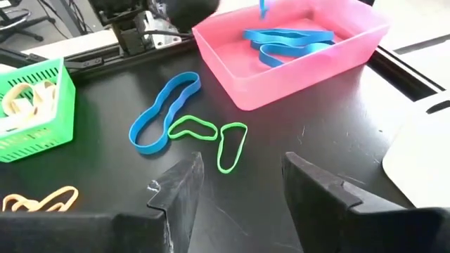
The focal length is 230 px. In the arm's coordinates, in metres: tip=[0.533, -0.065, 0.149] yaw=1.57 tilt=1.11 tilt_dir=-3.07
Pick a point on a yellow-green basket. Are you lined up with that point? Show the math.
Yellow-green basket: at (24, 141)
Spot straight below the gripper: (253, 248)
Gap right in the image: about -0.281 m
Gap up in the image: about 0.118 m
Image right, in the arm's axes = (cos(yaw), sin(yaw)) = (cos(1.57), sin(1.57)) = (0.001, 1.000)
Image up, in the arm's axes = (-sin(yaw), cos(yaw)) = (-1.000, 0.001)
Move = gap right * image right + gap up * image up = -0.281 * (0.001, 1.000) + 0.118 * (-1.000, 0.001) = (-0.118, -0.281) m
New position = tip + move = (0.533, -0.065) + (-0.118, -0.281) = (0.415, -0.346) m
Length of the move = sqrt((-0.118)^2 + (-0.281)^2) = 0.305 m
Lined up (within 0.02 m)? 0.305 >= 0.02, so no
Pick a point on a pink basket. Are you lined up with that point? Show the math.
Pink basket: at (256, 84)
Spot straight below the gripper: (253, 248)
Gap right in the image: about 0.019 m
Gap up in the image: about 0.167 m
Image right, in the arm's axes = (cos(yaw), sin(yaw)) = (cos(1.57), sin(1.57)) = (0.001, 1.000)
Image up, in the arm's axes = (-sin(yaw), cos(yaw)) = (-1.000, 0.001)
Move = gap right * image right + gap up * image up = 0.019 * (0.001, 1.000) + 0.167 * (-1.000, 0.001) = (-0.167, 0.019) m
New position = tip + move = (0.533, -0.065) + (-0.167, 0.019) = (0.366, -0.046) m
Length of the move = sqrt((-0.167)^2 + 0.019^2) = 0.168 m
Lined up (within 0.02 m)? 0.168 >= 0.02, so no
